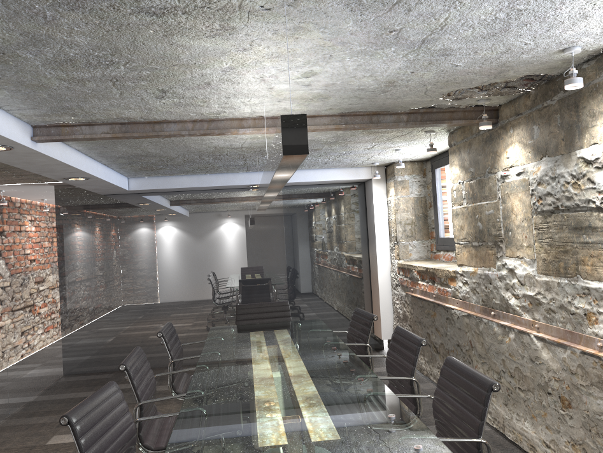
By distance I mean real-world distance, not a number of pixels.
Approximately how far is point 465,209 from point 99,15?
10.0ft

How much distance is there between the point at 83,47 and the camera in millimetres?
2087

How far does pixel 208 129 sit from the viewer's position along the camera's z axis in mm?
3449

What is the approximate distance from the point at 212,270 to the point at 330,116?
3502 mm

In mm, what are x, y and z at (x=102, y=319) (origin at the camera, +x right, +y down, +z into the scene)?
(-2273, 1060, 6439)

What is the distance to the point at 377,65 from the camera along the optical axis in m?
2.53

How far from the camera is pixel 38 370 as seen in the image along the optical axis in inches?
222

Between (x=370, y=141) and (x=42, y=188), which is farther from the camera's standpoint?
(x=42, y=188)

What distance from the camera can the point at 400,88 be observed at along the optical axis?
9.71 ft

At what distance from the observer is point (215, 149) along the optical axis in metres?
4.58

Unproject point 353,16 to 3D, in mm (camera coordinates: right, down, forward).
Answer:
(178, -724, 1946)

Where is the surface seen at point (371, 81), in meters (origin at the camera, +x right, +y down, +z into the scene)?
(0.35, -0.72, 2.79)

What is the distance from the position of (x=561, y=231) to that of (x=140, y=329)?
4910mm

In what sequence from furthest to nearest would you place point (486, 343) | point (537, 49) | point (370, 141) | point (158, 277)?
point (158, 277)
point (370, 141)
point (486, 343)
point (537, 49)

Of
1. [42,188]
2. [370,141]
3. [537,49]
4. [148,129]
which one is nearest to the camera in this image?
[537,49]

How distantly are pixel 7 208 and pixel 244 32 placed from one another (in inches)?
156

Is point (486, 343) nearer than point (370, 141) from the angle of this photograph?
Yes

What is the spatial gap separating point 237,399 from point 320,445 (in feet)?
2.25

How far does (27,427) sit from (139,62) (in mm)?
3571

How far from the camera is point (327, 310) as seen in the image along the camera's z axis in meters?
6.68

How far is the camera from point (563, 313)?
2955 mm

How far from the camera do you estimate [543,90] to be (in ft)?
9.96

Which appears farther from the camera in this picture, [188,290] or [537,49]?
[188,290]
